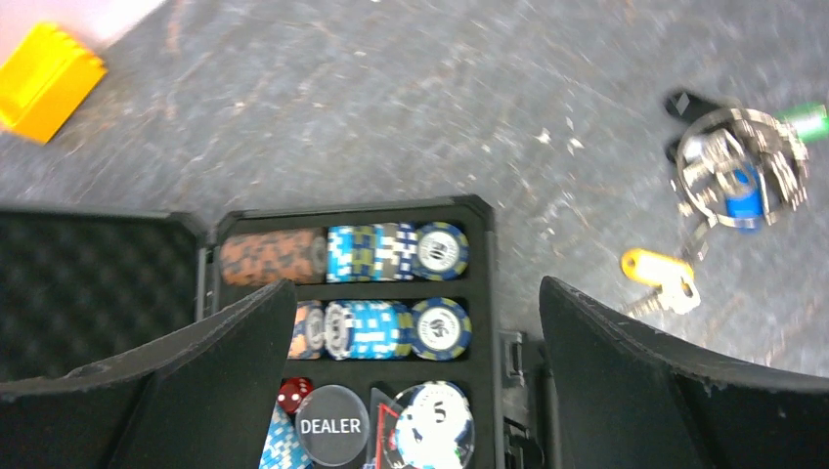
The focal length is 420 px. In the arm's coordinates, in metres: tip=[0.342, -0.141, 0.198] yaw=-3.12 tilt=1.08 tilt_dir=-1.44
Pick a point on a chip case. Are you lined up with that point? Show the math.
Chip case: at (352, 219)
Spot straight below the gripper: (458, 301)
Gap right in the image: about -0.073 m
Gap up in the image: about 0.057 m
Image right, in the arm's axes = (cos(yaw), sin(yaw)) = (cos(-3.12), sin(-3.12)) = (-1.000, -0.022)
Image up, in the arm's axes = (-sin(yaw), cos(yaw)) = (0.022, -1.000)
Move = gap right * image right + gap up * image up = -0.073 * (-1.000, -0.022) + 0.057 * (0.022, -1.000) = (0.074, -0.055) m
New position = tip + move = (0.342, -0.141) + (0.074, -0.055) = (0.416, -0.196) m
Length of the move = sqrt(0.074^2 + (-0.055)^2) = 0.092 m
Lined up (within 0.02 m)? 0.092 >= 0.02, so no
